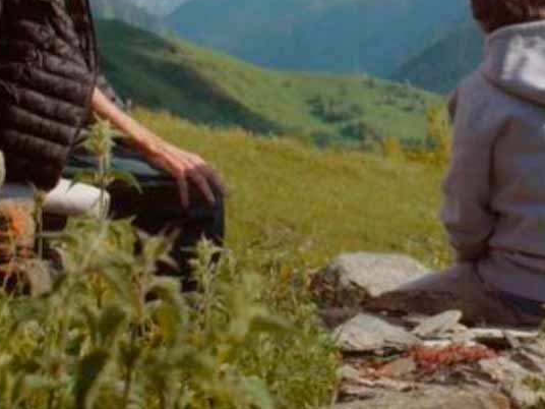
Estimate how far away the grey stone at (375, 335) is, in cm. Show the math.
Opposite edges: (331, 336), (418, 338)
Actual size ≈ 37.0 cm
Size in the image = √((418 - 331)² + (338 - 336)²) = 87 px
Focal length ≈ 1280 px
Depth = focal length · actual size / size in the image = 1280 · 37.0 / 87 = 544.4 cm
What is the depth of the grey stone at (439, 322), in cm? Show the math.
Opposite edges: (412, 332), (461, 316)
Actual size ≈ 23.3 cm
Size in the image = √((461 - 412)² + (332 - 316)²) = 52 px
Depth = focal length · actual size / size in the image = 1280 · 23.3 / 52 = 573.5 cm
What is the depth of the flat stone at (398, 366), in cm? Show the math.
Opposite edges: (374, 370), (416, 365)
Actual size ≈ 17.1 cm
Size in the image = √((416 - 374)² + (370 - 365)²) = 42 px
Depth = focal length · actual size / size in the image = 1280 · 17.1 / 42 = 521.1 cm
